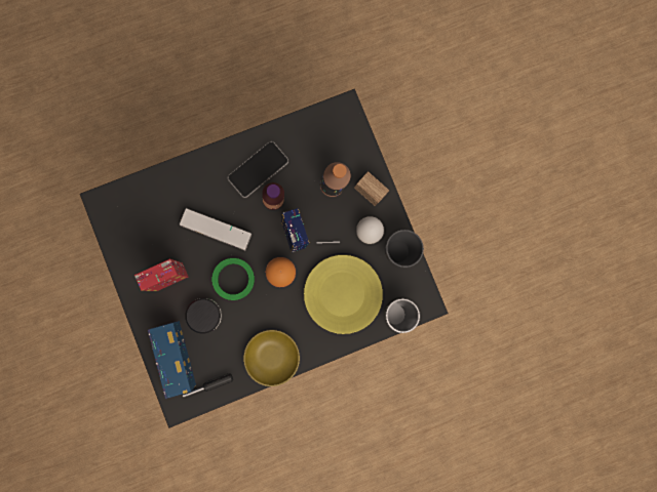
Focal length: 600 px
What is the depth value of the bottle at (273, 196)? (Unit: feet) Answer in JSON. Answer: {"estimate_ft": 4.5}
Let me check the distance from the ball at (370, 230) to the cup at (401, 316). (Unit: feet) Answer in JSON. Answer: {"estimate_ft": 0.8}
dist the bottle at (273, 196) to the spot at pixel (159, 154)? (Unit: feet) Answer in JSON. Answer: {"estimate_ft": 4.0}
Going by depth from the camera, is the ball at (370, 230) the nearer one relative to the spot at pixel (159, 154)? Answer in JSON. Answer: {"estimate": true}
